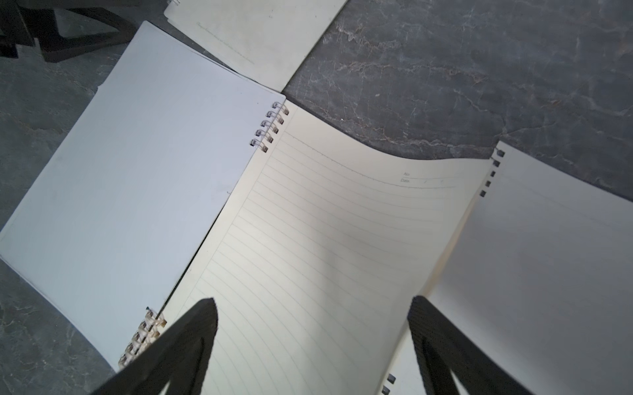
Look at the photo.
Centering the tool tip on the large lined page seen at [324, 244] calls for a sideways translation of 1.0 cm to the right.
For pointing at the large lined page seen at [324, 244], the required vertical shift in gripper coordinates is down.
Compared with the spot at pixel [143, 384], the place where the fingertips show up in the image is higher.
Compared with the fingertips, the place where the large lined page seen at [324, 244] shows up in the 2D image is higher.
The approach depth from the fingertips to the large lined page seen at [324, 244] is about 9.1 cm.
